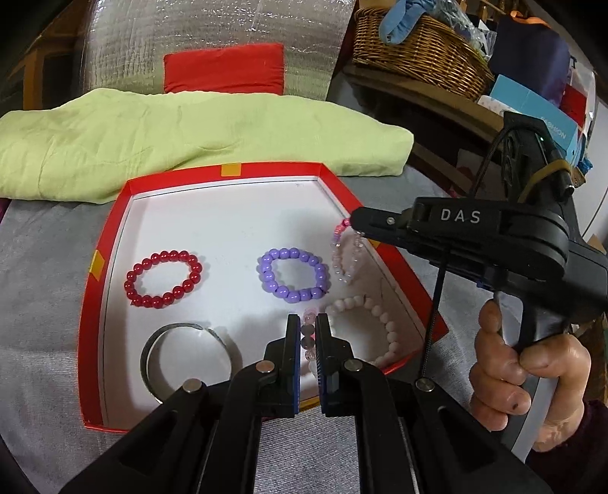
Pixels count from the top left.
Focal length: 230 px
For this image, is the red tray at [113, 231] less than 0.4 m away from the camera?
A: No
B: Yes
B
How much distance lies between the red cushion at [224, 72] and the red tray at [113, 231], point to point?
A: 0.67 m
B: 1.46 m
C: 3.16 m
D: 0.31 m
A
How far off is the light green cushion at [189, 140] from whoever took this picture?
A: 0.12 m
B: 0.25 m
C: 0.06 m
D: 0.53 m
B
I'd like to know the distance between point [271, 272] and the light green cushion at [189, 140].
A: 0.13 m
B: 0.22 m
B
